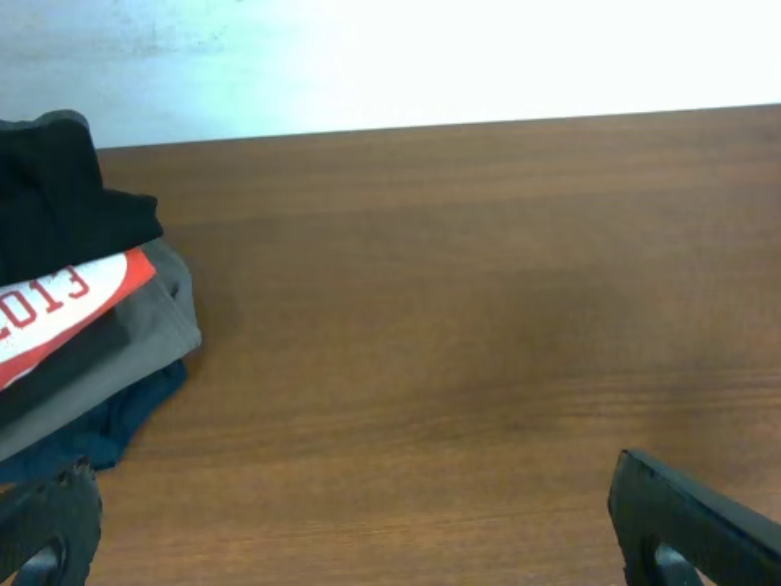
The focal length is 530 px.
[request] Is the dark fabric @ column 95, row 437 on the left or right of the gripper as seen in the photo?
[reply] left
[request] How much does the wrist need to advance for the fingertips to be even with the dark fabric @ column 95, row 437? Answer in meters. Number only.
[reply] 0.24
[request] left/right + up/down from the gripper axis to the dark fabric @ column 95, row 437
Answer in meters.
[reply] left: 0.20, then down: 0.20
